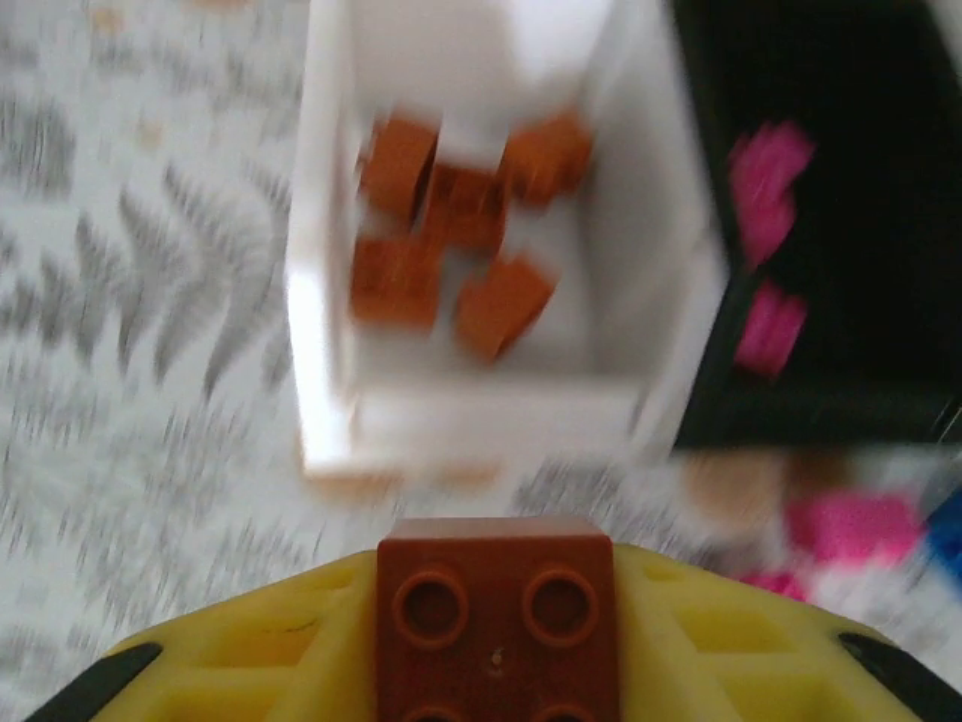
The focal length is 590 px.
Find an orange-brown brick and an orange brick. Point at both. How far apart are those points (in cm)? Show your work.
Orange-brown brick: pixel (396, 274), depth: about 21.3 cm
Orange brick: pixel (466, 217), depth: about 22.9 cm
Gap across the image: about 3.5 cm
Depth gap = 22.9 - 21.3 = 1.6 cm
Straight-line distance = sqrt(gap across the image^2 + depth gap^2) = sqrt(3.5^2 + 1.6^2) = 3.8 cm
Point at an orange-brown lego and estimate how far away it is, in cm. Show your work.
Pixel: (496, 608)
Edge pixels: (378, 619), (615, 619)
Span in the image = 615 - 378 = 237 px
Actual span: about 3.1 cm
Distance = focal length * actual span / span in the image = 590 * 3.1 / 237 = 7.7 cm
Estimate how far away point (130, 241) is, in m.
0.226
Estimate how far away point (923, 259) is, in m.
0.226
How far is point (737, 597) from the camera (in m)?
0.071
